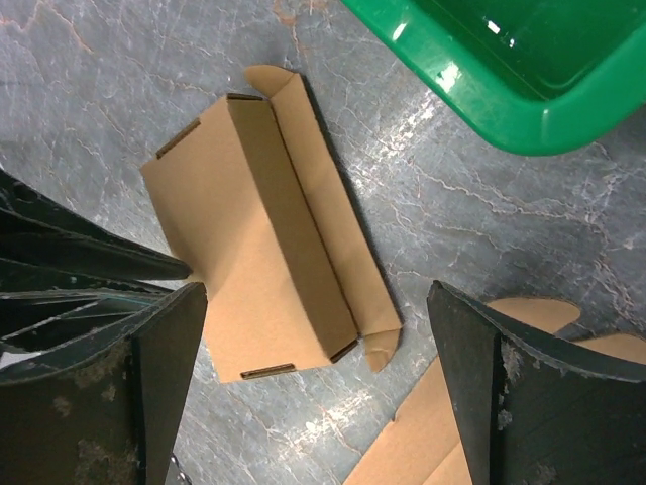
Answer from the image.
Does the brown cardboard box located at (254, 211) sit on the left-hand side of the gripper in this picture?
yep
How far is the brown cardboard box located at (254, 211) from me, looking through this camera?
7.1 inches
